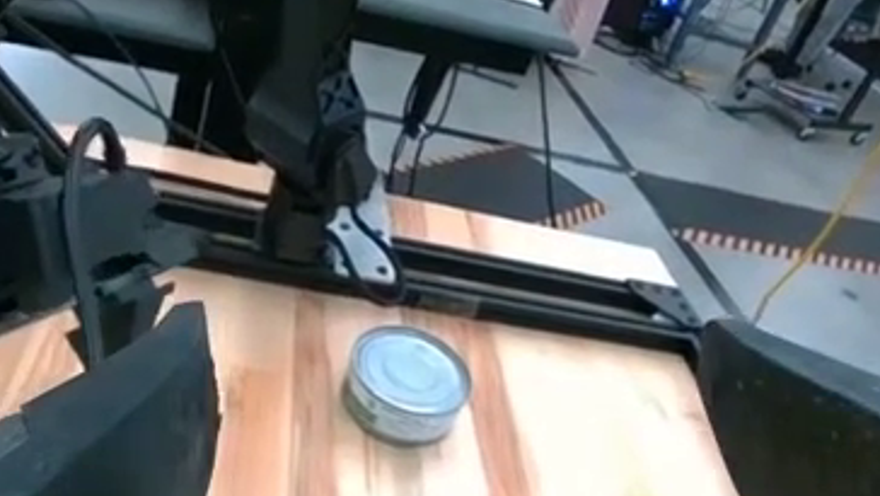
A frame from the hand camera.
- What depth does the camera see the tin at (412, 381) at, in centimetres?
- 53.7 centimetres
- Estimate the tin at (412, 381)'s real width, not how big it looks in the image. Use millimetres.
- 80 millimetres
